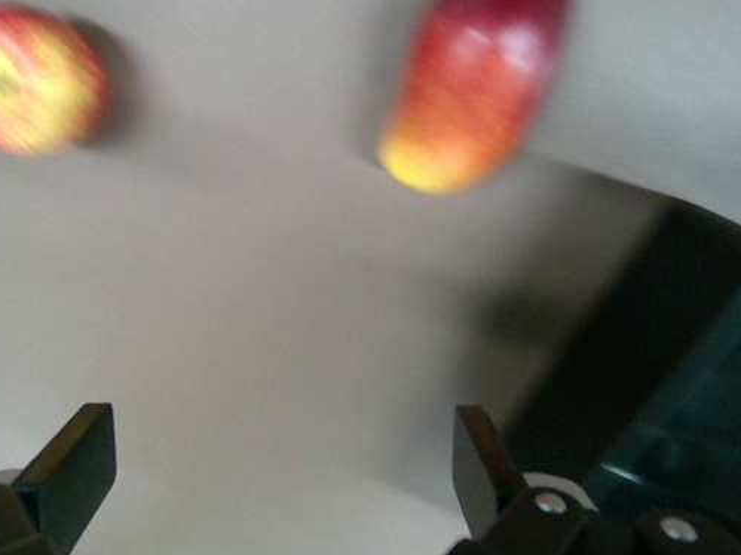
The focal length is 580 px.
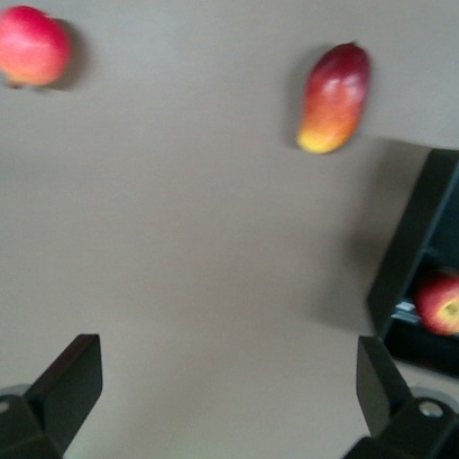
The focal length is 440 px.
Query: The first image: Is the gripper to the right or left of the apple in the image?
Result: right
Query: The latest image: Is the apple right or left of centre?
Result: right
